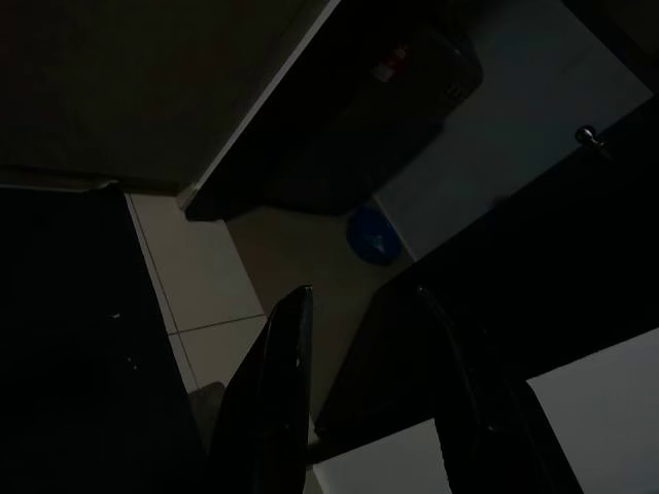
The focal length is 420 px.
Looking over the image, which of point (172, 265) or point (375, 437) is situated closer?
point (375, 437)

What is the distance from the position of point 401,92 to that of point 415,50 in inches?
5.19

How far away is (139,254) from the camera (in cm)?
96.2

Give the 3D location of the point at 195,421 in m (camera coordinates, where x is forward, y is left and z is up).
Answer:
(0.820, 0.263, -0.355)

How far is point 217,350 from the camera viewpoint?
3.081ft

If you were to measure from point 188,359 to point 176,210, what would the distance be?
420mm

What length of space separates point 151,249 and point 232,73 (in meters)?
0.448

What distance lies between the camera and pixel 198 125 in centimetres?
92.7

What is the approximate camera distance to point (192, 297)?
980mm

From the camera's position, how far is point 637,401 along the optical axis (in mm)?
459

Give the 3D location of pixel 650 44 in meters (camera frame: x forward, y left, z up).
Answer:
(1.010, -0.787, 0.483)

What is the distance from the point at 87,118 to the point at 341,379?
2.711 ft

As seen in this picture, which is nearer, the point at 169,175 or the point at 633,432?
the point at 633,432

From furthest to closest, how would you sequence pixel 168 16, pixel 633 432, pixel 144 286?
pixel 144 286 > pixel 168 16 > pixel 633 432

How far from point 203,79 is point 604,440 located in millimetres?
876

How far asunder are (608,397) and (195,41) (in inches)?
33.13

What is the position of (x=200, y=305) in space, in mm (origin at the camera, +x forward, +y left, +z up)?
(983, 303, -149)

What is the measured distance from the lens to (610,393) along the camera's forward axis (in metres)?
0.475

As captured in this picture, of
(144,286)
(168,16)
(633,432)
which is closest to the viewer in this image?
(633,432)

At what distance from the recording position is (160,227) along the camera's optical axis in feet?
3.418

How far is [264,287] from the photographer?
1.150 meters

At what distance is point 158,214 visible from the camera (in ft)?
3.482

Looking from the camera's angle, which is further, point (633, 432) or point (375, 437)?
point (375, 437)
